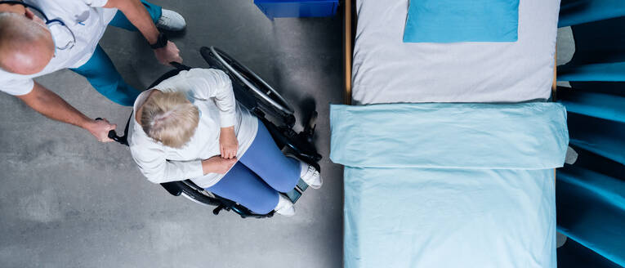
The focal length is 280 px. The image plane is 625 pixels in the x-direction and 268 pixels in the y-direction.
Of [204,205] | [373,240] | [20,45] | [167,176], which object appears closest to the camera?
[20,45]

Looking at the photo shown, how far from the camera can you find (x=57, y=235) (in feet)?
6.51

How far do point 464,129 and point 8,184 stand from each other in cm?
301

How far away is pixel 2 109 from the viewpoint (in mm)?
1973

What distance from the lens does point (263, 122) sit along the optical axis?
156 centimetres

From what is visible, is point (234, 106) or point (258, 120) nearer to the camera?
point (234, 106)

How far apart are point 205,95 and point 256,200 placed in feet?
2.27

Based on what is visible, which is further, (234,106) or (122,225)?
(122,225)

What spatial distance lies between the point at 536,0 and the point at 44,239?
3377 millimetres

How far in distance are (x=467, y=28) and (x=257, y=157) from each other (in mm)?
1207

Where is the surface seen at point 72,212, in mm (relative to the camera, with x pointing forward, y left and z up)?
(1979, 1713, -556)

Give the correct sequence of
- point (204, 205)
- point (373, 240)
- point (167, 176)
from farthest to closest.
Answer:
1. point (204, 205)
2. point (373, 240)
3. point (167, 176)

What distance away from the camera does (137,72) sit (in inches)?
78.0

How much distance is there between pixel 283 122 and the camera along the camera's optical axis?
1.94 m

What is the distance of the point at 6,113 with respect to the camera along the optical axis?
1971 mm

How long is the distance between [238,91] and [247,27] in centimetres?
78

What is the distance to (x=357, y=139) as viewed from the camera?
137 centimetres

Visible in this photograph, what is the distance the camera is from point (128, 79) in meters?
1.98

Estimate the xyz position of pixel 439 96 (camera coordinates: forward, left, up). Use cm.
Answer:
(139, -64, 19)

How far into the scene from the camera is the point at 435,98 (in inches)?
55.0

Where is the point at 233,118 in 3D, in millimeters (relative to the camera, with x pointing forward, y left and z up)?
(1181, 337, 68)

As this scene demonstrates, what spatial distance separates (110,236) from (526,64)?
2776 mm

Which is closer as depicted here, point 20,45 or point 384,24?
point 20,45
